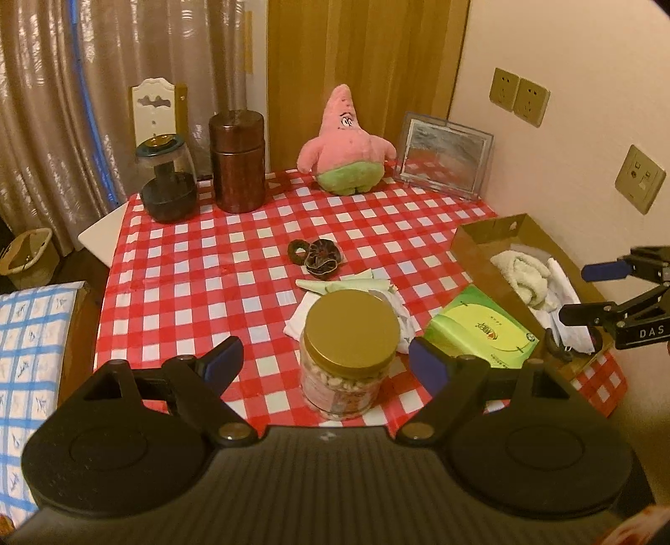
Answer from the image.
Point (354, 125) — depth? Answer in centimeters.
64.5 centimeters
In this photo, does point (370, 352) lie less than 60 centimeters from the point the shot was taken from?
yes
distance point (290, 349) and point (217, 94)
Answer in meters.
1.325 meters
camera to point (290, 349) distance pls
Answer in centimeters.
41.4 centimeters
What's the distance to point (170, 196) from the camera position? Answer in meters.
0.549 meters
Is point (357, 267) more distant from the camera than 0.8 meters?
no
